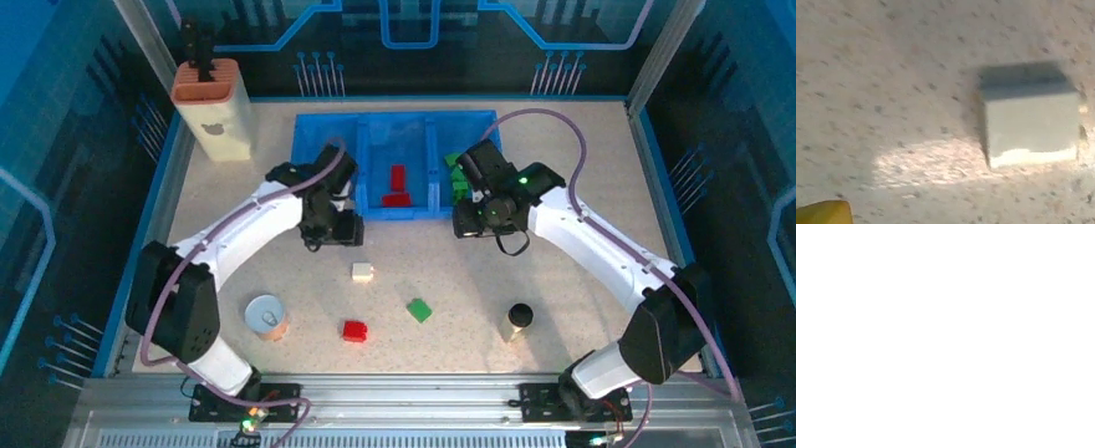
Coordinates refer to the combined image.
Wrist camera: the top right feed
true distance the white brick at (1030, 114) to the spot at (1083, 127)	35 mm
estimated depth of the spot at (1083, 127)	200 mm
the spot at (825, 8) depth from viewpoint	174 mm
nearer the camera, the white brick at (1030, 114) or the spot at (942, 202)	the white brick at (1030, 114)
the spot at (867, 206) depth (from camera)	208 mm
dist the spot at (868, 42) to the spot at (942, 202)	80 mm
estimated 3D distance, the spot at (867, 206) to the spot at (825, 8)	89 mm
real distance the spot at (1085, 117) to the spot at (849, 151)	104 mm
